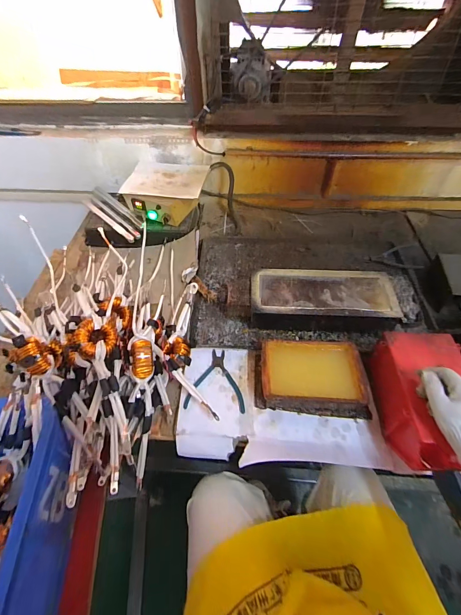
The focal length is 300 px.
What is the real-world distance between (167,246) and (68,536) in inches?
27.39

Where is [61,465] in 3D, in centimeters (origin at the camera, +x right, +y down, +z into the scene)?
(-31.0, 28.3, 58.9)

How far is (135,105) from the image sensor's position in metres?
0.958

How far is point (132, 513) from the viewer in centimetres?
102.3

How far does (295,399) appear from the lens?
61.6 cm

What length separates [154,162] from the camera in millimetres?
1018

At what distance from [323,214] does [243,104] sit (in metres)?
0.467

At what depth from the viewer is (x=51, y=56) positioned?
874mm

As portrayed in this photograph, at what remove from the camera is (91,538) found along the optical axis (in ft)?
1.969

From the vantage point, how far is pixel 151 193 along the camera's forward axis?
2.938 feet

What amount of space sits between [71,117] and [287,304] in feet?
3.294

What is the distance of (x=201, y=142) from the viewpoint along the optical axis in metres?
0.967

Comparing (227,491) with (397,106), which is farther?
(397,106)

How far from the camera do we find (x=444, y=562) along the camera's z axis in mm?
1180

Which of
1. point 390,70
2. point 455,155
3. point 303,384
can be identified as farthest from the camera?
point 455,155

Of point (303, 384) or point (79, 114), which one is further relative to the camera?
point (79, 114)

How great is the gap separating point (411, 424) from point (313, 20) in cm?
101.0

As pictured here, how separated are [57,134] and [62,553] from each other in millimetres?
1158

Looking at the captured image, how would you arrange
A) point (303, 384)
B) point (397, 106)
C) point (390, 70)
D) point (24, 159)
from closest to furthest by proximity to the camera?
1. point (303, 384)
2. point (390, 70)
3. point (397, 106)
4. point (24, 159)

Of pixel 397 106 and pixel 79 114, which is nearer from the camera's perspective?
pixel 397 106

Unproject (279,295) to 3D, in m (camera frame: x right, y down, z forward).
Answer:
(0.118, -0.036, 0.731)

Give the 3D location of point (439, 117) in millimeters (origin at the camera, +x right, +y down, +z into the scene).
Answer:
(644, -591, 880)

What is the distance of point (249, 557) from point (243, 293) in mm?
498
